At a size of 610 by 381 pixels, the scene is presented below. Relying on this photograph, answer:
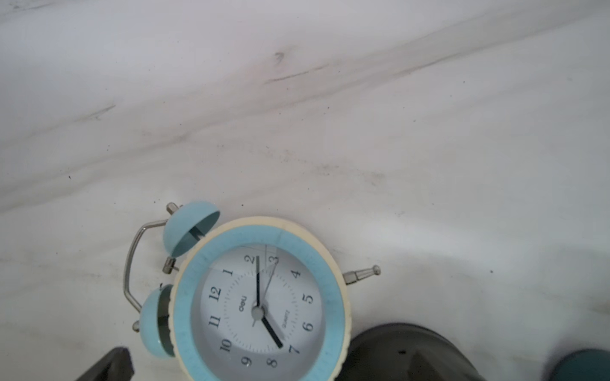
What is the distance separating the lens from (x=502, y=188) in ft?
0.600

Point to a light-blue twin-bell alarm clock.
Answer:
(259,313)

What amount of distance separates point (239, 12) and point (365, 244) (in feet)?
0.523

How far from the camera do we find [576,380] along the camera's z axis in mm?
158

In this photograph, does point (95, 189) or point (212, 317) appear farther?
point (95, 189)

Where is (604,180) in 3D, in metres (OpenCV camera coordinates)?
(0.168, -0.004, 0.187)

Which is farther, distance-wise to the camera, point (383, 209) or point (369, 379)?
point (383, 209)

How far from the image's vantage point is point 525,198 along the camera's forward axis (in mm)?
183

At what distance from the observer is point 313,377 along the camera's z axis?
0.370ft

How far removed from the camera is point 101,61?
17.9 cm

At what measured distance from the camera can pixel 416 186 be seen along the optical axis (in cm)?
18.0

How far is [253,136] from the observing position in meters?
0.179

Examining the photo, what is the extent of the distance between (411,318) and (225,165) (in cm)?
13.8

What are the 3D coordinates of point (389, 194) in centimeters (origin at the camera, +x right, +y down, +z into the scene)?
(4.9, 0.2, 17.9)

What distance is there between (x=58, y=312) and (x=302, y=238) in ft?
0.547

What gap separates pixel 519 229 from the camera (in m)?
0.180

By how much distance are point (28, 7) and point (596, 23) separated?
0.364 metres

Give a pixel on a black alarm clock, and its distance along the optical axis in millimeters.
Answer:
(383,371), 135 millimeters
